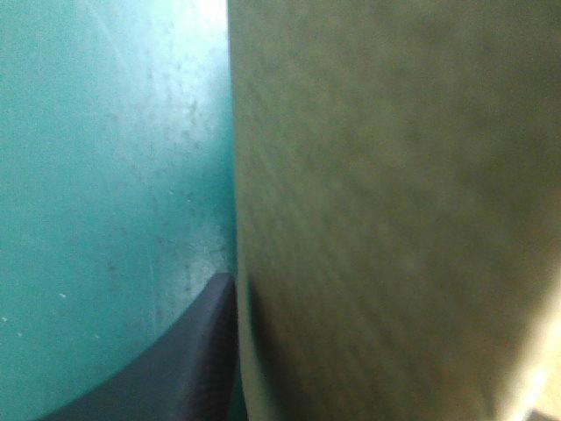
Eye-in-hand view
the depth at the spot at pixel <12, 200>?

8.8 in

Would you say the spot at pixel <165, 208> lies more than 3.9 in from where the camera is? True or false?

true

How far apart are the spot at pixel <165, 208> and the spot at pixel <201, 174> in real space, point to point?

1.1 in

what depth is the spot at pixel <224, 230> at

9.6 in

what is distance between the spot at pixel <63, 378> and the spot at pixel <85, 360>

0.6 in

